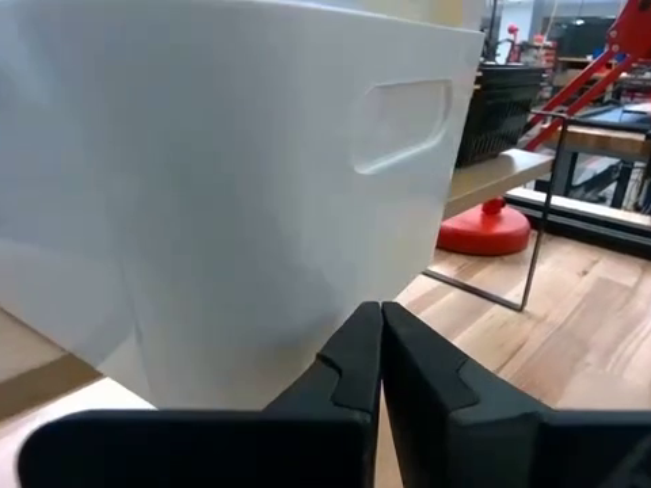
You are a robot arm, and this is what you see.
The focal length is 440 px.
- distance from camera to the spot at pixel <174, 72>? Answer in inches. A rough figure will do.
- 3 in
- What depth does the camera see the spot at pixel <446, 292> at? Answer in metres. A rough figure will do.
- 0.44 m
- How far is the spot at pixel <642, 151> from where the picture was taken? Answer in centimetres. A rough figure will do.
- 128 cm
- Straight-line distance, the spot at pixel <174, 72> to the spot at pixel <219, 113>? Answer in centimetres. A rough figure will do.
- 1 cm
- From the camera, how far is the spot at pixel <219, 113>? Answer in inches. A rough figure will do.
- 3 in
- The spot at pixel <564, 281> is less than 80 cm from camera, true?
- yes
